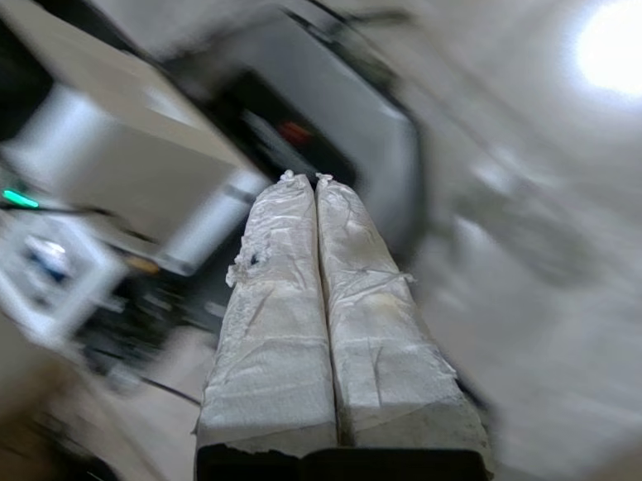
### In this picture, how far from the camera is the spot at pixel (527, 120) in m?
0.822

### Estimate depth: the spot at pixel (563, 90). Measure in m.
0.796

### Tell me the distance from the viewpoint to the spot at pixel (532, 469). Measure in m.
0.939

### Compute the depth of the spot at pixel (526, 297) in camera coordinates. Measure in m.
0.922

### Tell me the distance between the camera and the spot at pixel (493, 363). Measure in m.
0.944

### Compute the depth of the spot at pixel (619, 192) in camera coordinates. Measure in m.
0.784

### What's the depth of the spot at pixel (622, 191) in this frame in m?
0.781

